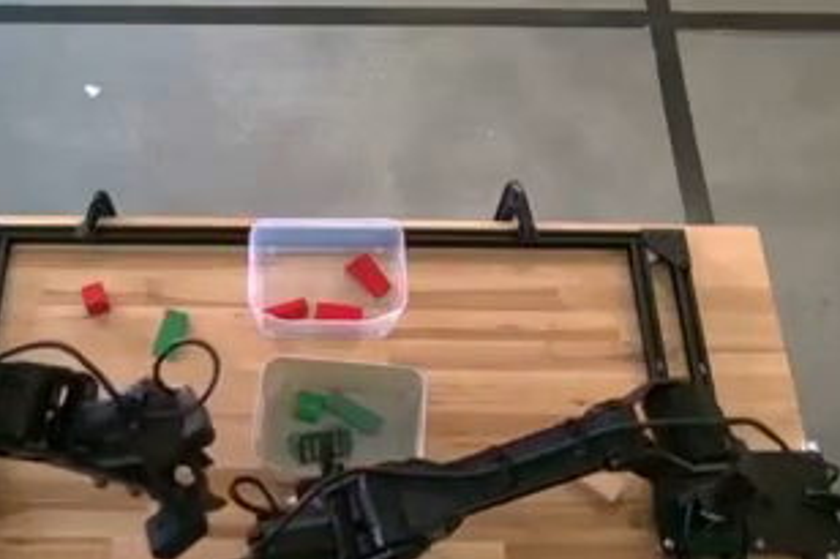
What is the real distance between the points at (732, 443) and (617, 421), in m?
0.104
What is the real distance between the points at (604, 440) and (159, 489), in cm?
40.3
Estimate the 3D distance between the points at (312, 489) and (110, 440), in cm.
23.0
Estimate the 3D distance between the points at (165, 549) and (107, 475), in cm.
8.5
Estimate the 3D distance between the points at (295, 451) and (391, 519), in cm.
18.4
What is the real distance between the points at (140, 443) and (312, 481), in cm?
21.6
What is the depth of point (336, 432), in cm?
84.9
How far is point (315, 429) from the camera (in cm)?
84.5
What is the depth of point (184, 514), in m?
0.786
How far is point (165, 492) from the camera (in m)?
0.818
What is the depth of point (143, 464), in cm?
79.8
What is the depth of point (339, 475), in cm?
86.5
